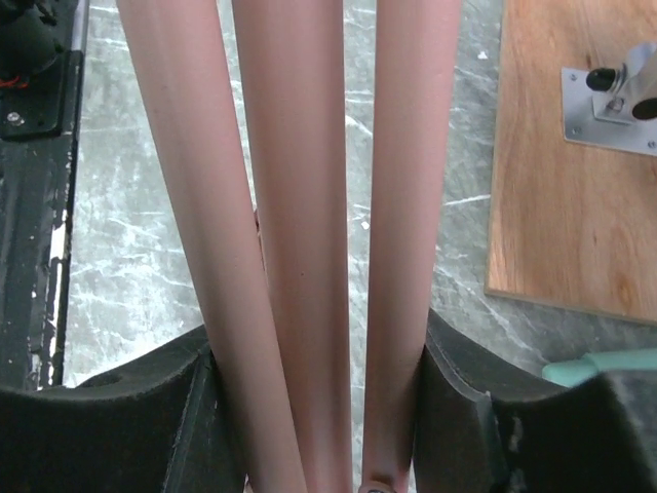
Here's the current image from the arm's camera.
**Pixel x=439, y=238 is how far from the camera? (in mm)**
395mm

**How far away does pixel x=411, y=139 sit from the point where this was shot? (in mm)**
75mm

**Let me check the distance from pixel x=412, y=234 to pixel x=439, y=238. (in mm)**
323mm

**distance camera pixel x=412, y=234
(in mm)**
83mm

